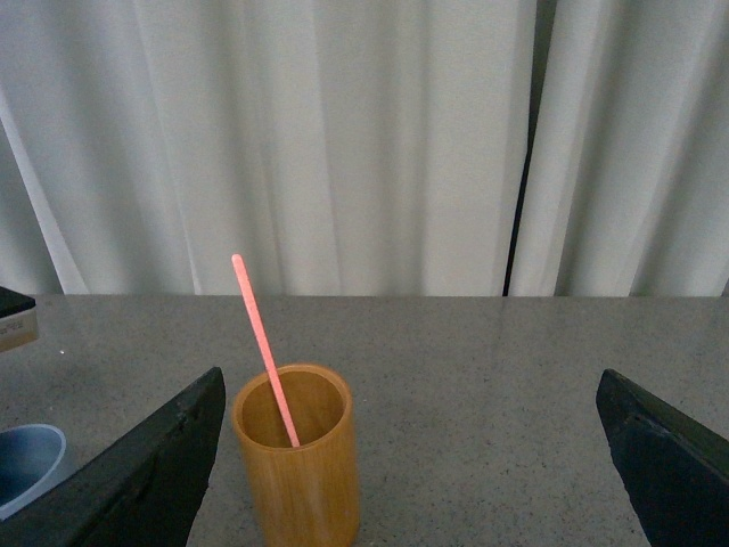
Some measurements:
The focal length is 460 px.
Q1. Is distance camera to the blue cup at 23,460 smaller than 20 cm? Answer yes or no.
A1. no

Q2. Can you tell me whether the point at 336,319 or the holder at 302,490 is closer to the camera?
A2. Closer: the holder at 302,490

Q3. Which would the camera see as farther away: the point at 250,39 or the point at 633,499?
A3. The point at 250,39 is deeper.

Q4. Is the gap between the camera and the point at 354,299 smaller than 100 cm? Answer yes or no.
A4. yes

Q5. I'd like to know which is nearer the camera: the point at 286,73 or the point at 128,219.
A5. The point at 286,73 is nearer the lens.

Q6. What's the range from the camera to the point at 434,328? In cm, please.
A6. 57.7 cm, roughly.

